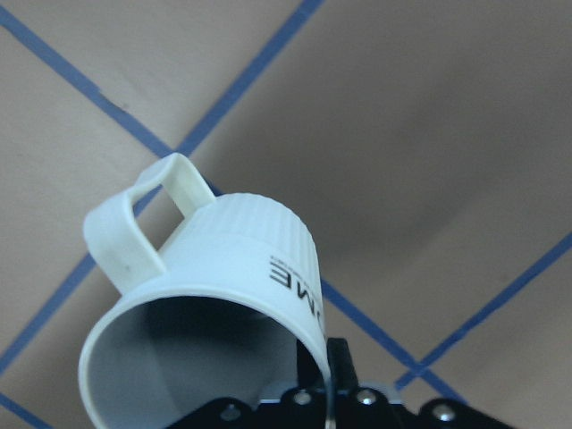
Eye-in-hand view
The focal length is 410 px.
* **point (232, 227) range from camera (inches):** 6.5
* **distance camera to point (493, 332) (inches):** 11.9
* **far object point (380, 267) vs point (271, 290):** point (380, 267)
* **est. distance point (22, 92) to point (380, 267) (inches):** 10.1
* **nearest pick (point (22, 92), point (214, 197)):** point (214, 197)
